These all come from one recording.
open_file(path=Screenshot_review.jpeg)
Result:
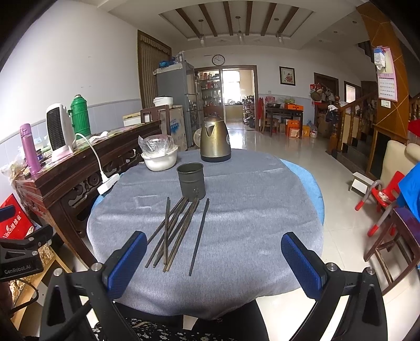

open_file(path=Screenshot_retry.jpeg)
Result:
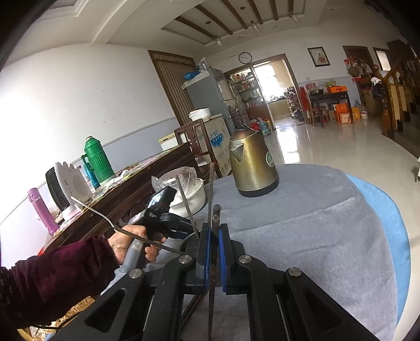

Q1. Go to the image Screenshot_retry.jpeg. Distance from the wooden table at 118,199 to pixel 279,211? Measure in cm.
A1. Roughly 60.8 cm in a straight line.

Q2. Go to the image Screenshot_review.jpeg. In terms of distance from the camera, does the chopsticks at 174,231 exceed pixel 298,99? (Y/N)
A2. N

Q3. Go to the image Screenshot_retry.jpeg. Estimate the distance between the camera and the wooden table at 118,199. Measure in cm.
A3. 59.6 cm, roughly.

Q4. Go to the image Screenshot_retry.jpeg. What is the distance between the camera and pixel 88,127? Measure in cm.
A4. It's roughly 128.3 cm from the lens.

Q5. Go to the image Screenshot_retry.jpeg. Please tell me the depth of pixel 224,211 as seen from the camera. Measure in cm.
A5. Pixel 224,211 sits about 53.6 cm away.

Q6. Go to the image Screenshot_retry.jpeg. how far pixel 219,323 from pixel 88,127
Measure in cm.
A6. Just about 192.2 cm.

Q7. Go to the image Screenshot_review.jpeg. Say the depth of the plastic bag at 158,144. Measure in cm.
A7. 68.8 cm from the camera.

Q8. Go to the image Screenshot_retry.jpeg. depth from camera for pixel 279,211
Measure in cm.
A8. 42.1 cm or so.

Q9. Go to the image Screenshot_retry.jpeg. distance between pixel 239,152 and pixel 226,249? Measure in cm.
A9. Looks like 43.3 cm.

